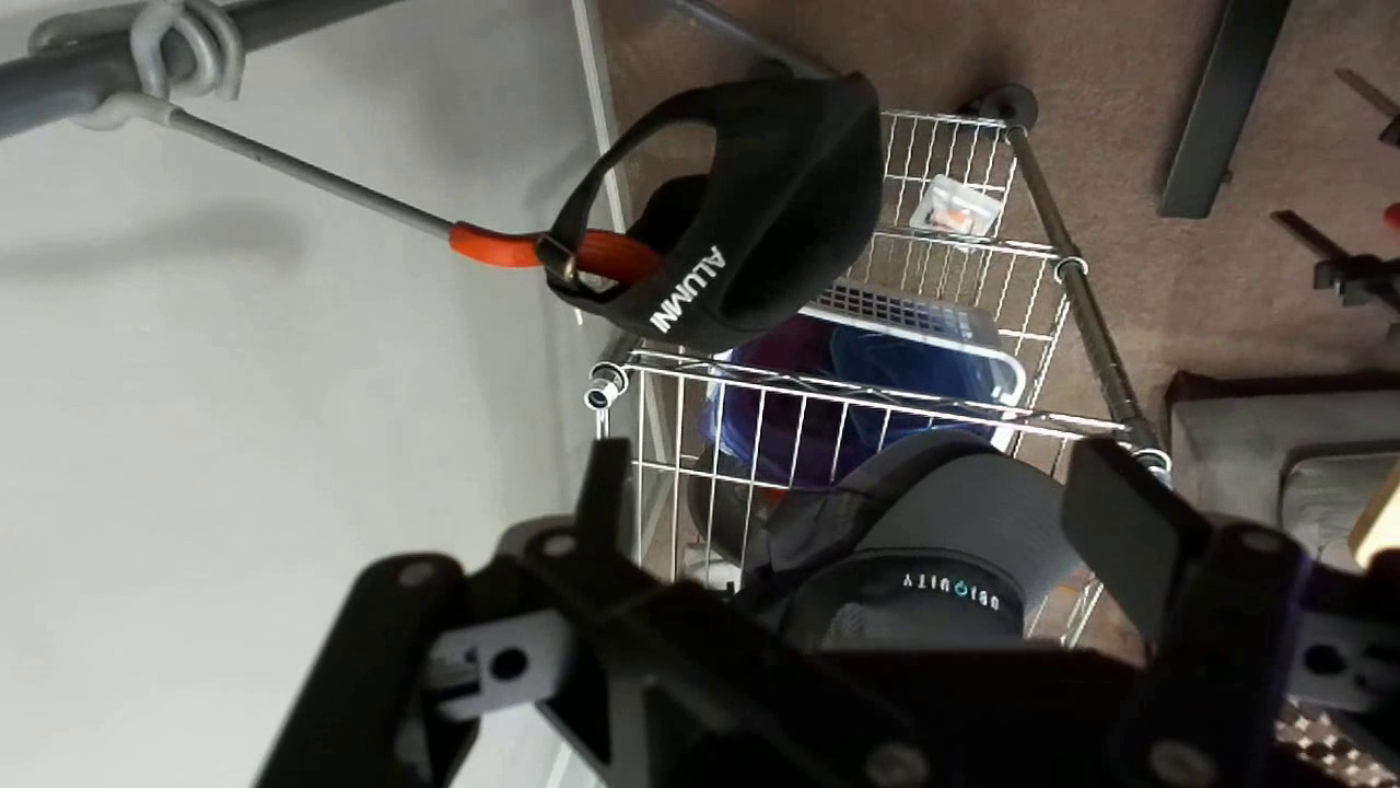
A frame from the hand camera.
the black cap @ (756, 228) how wide
(in cm) Number only.

11.9

The black cap @ (756, 228) is how far from the camera, in cm? Number only.

37.2

